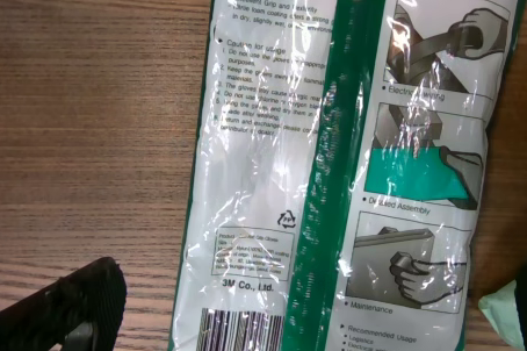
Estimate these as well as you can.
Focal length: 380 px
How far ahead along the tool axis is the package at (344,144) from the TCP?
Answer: 7.4 cm.
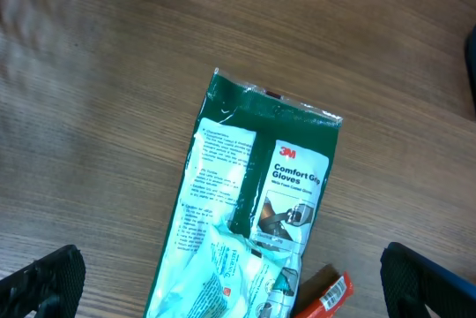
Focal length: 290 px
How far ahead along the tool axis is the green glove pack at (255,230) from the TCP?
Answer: 13.0 cm.
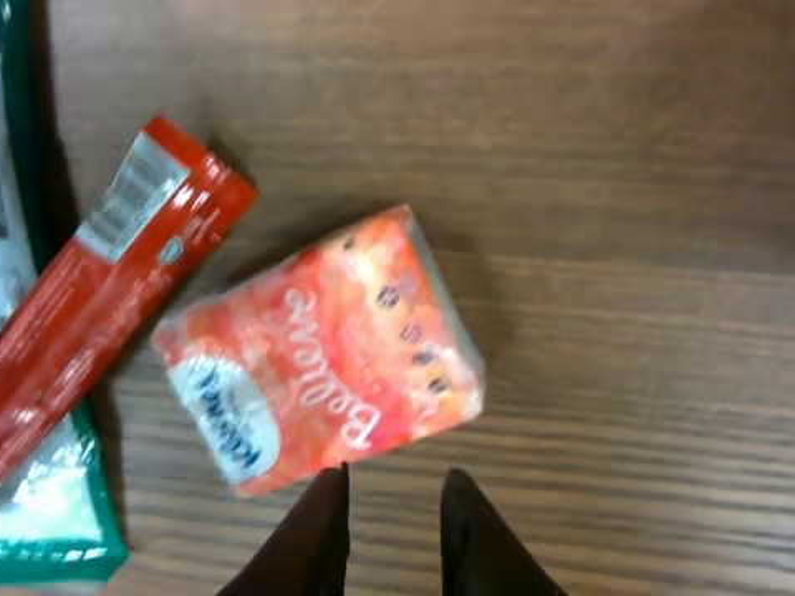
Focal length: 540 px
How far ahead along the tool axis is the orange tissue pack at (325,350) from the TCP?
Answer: 3.7 cm.
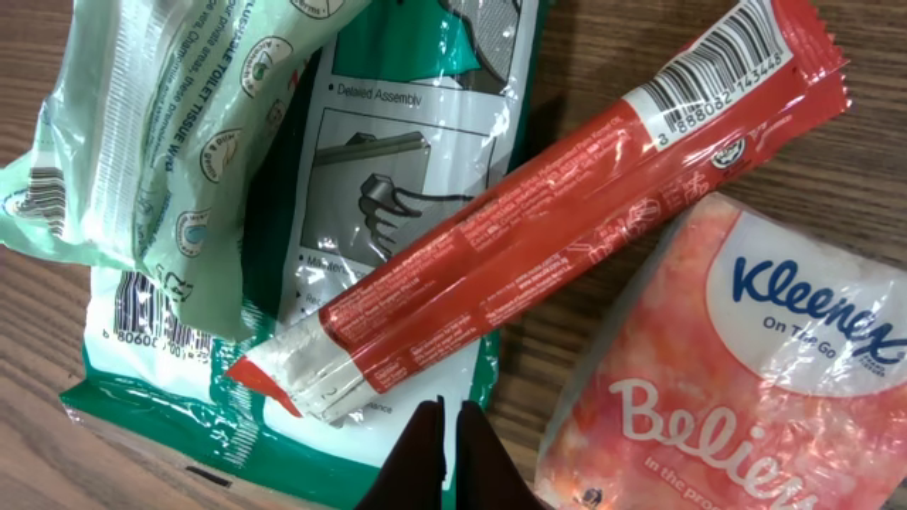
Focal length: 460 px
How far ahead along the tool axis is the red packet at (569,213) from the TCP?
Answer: 2.1 cm.
